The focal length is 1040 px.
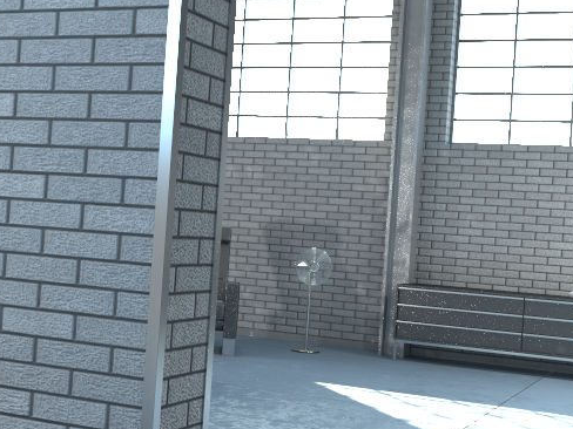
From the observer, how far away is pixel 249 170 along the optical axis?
10546mm

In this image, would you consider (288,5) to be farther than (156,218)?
Yes

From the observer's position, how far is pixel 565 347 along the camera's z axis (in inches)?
346

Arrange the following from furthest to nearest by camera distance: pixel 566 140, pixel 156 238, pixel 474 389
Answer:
pixel 566 140
pixel 474 389
pixel 156 238

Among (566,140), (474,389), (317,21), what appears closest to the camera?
(474,389)

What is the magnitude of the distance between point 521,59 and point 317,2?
7.04 feet

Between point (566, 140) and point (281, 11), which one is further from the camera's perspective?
point (281, 11)

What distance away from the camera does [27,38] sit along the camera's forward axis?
2.76m

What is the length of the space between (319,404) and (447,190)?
3621 mm

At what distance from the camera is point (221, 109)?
9.26ft

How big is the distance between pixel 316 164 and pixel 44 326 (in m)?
7.66

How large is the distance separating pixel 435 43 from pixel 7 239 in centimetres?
759

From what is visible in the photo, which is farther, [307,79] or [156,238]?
[307,79]

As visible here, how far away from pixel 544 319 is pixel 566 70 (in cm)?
234

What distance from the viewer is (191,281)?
107 inches

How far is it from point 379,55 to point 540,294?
2827mm

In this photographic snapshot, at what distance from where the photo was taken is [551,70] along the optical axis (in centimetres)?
962

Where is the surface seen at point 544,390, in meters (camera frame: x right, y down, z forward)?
(1.98, 1.36, 8.07)

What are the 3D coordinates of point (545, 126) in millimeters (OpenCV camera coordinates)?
(2366, -810, 9625)

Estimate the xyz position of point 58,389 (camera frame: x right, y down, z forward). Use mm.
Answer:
(-593, 456, 2683)

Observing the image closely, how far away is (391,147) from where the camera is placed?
998cm

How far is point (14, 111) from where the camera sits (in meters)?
2.77

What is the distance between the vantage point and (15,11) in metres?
2.78
